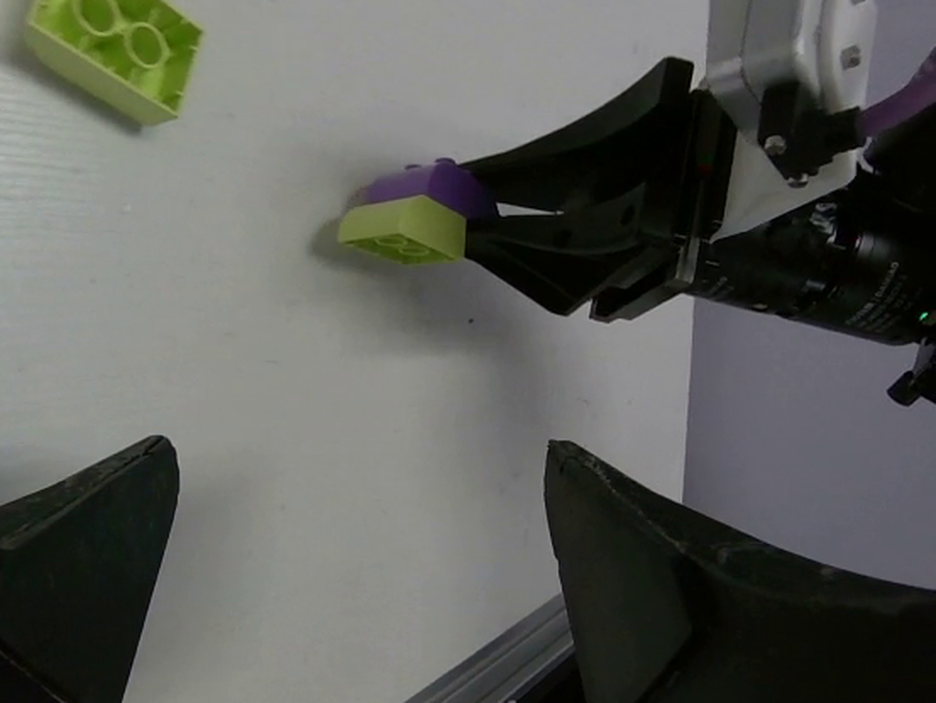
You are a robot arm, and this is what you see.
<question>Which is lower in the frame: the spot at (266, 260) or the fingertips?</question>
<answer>The fingertips.</answer>
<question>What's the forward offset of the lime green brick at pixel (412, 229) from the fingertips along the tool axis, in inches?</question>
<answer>4.9in.</answer>
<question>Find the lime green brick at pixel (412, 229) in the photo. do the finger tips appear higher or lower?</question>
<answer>Lower.</answer>
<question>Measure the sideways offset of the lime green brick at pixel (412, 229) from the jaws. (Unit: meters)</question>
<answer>0.016m to the right.</answer>
